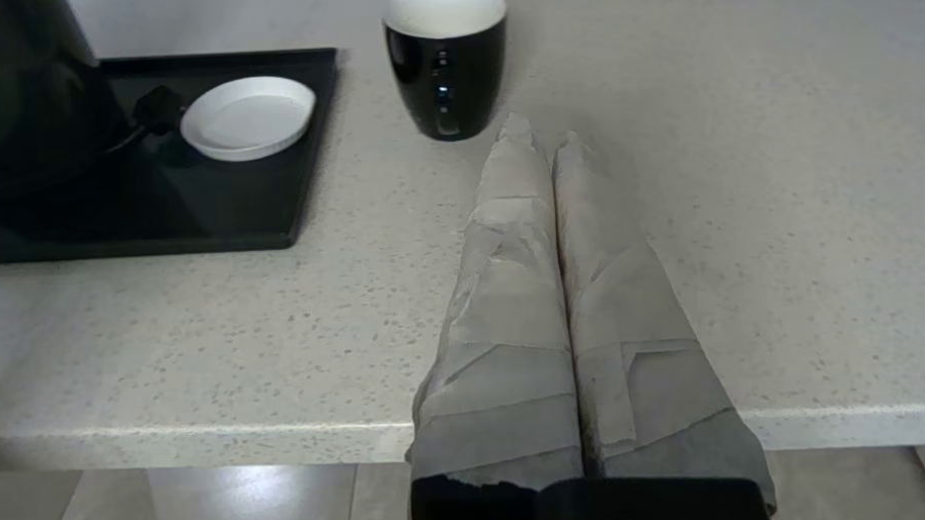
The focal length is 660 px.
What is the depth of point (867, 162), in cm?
47.5
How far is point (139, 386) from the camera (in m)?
0.343
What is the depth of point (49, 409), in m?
0.333
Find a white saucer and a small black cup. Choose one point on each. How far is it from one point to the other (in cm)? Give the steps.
White saucer: at (244, 119), depth ≈ 51.9 cm
Small black cup: at (443, 21), depth ≈ 50.3 cm
Gap across the image ≈ 17.6 cm
Depth gap = 51.9 - 50.3 = 1.6 cm
Distance = sqrt(gap across the image^2 + depth gap^2) = sqrt(17.6^2 + 1.6^2) = 17.7 cm
